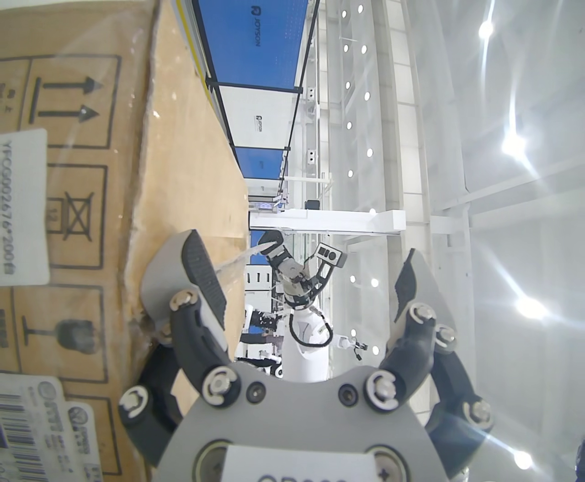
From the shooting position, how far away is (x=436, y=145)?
4.860 m

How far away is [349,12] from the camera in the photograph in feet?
19.307

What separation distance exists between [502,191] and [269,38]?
14.290 ft

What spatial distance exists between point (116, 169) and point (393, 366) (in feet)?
0.354

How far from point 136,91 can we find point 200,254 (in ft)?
0.213

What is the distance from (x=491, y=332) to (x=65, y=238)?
18.487ft

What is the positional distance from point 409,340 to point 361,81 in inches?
298.56

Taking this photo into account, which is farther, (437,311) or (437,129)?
(437,129)

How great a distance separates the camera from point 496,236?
3.852 metres

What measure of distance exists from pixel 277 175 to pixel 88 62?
16.391 ft

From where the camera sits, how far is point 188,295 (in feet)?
0.263

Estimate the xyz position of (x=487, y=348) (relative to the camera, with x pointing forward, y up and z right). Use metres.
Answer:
(3.980, -2.099, 3.638)

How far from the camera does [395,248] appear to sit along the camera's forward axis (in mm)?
5846

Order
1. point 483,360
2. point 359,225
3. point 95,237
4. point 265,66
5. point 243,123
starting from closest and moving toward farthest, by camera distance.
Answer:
point 95,237, point 265,66, point 243,123, point 483,360, point 359,225

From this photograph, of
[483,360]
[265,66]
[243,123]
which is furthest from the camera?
[483,360]

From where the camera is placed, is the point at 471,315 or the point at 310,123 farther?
the point at 310,123

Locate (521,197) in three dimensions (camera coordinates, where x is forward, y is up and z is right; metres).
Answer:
(3.390, 0.723, 3.695)

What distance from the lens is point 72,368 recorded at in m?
0.065

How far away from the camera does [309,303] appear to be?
44.8 cm

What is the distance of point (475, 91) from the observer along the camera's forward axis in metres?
3.808

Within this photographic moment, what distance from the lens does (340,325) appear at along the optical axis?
6.890m

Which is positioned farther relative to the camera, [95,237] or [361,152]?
[361,152]

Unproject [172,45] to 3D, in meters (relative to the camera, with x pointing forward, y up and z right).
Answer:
(0.083, 0.080, -0.052)
